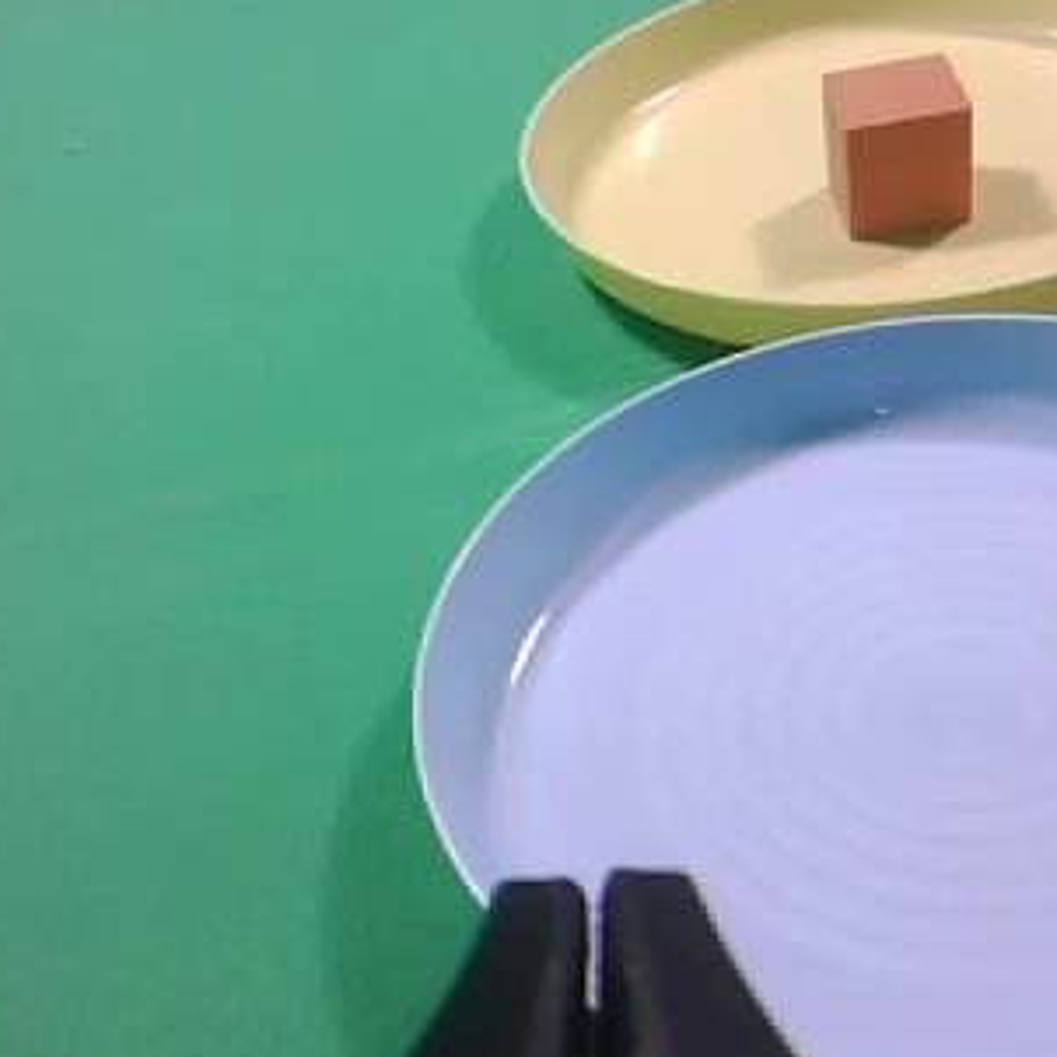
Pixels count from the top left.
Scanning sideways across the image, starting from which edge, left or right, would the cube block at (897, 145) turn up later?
left
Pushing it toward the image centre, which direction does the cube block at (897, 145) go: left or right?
left
